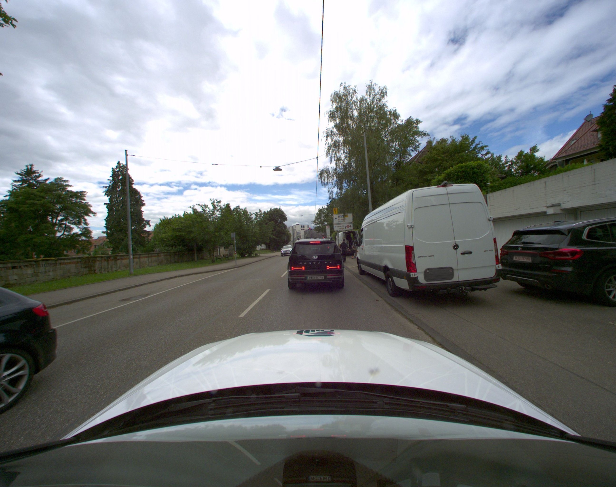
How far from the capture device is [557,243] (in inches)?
180

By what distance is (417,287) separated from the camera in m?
4.84

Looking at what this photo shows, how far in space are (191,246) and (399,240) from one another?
30.7 meters

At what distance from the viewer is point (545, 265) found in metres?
4.65

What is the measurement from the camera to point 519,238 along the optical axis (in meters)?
5.67

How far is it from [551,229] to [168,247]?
108ft

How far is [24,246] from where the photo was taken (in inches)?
1312

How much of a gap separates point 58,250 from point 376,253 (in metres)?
54.9

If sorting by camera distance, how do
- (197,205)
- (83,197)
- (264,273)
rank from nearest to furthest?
(264,273) → (197,205) → (83,197)

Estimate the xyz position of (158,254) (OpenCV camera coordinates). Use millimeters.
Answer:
(-15672, 1260, 23537)

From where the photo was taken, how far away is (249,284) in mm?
8951

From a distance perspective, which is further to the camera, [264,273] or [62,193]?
[62,193]

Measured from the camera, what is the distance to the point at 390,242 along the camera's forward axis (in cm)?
595

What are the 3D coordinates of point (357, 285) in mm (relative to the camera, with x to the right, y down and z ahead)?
(1601, 1511, 8144)

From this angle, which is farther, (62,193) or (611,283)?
(62,193)

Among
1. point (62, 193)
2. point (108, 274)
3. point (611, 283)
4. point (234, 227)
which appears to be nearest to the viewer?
point (611, 283)

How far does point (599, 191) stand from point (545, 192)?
1763 millimetres

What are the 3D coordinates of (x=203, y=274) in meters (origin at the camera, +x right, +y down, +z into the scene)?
(-7.25, 2.14, 15.35)

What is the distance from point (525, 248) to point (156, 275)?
1766 centimetres

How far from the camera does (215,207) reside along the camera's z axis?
23.1m

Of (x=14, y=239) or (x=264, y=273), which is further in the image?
(x=14, y=239)

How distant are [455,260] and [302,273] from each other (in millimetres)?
4065

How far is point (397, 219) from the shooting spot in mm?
5525
